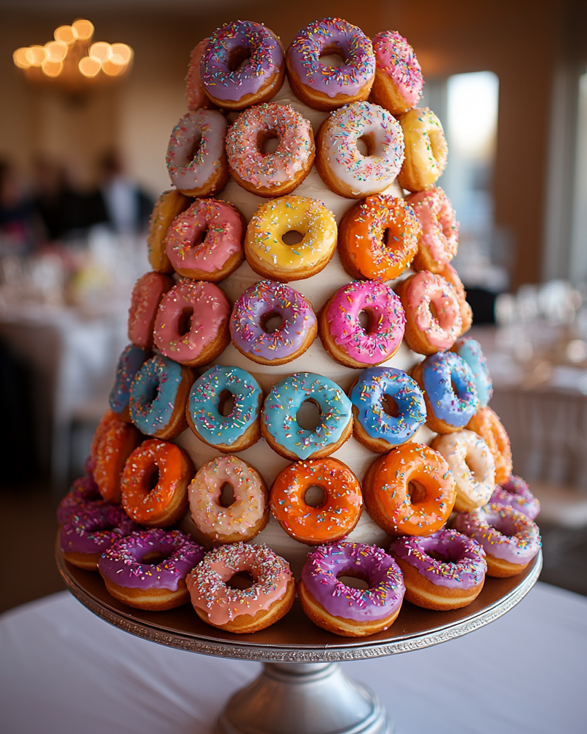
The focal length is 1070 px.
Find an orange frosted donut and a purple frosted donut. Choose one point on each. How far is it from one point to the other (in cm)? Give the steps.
Orange frosted donut: pixel (409, 490), depth ≈ 97.6 cm
Purple frosted donut: pixel (146, 572), depth ≈ 89.7 cm
Difference across the image ≈ 23.7 cm
Depth difference = 97.6 − 89.7 = 7.9 cm
Straight-line distance = √(difference across the image² + depth difference²) = √(23.7² + 7.9²) = 25.0 cm
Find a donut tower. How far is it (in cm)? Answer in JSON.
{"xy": [301, 357], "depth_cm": 95.6}
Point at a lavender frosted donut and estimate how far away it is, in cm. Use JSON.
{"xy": [345, 598], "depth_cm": 86.0}
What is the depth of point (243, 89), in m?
0.950
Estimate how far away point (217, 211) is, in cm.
95.8
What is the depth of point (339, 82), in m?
0.935
